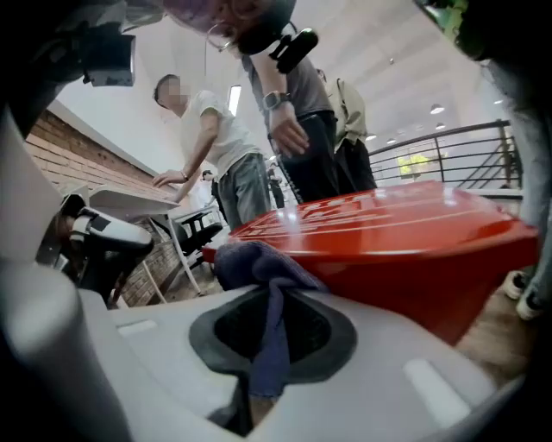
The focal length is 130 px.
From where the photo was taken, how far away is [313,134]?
1.293ft

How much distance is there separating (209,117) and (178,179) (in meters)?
0.357

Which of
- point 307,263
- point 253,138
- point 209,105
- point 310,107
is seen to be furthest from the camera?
point 253,138

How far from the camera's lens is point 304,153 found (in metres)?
0.401

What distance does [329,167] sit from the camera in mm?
419

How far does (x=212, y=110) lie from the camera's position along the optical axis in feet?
1.730

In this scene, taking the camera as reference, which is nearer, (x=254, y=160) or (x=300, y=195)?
(x=300, y=195)

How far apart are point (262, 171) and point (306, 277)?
733 mm

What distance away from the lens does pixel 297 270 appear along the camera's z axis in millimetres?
98

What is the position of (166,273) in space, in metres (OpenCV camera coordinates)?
(-1.308, 0.646, 1.241)

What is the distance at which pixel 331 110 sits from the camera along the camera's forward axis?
397 millimetres

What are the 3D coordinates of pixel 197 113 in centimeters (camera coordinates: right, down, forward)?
(-43.6, -60.3, 54.8)

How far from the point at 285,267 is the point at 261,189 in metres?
0.678

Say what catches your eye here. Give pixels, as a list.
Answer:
- dark blue cloth (259, 259)
- red fire extinguisher box (387, 233)

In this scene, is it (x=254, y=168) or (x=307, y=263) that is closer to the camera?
(x=307, y=263)

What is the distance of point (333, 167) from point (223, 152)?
60.6cm

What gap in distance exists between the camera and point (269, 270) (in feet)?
0.335

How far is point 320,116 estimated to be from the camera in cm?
39.3
